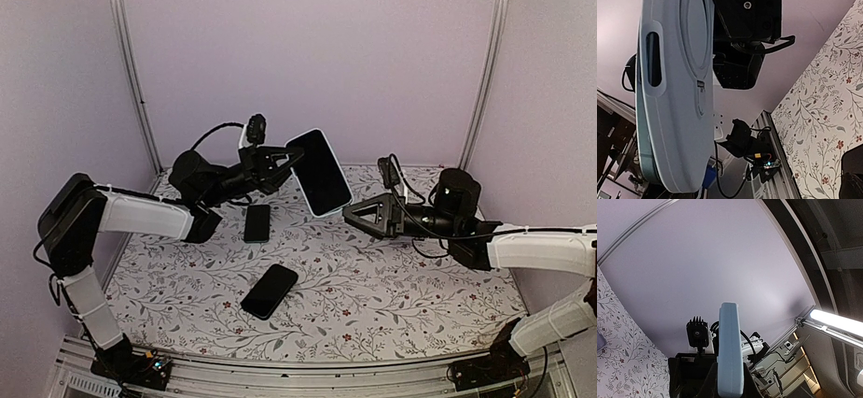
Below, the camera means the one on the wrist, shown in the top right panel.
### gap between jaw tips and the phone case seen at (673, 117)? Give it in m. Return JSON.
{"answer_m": 0.053}

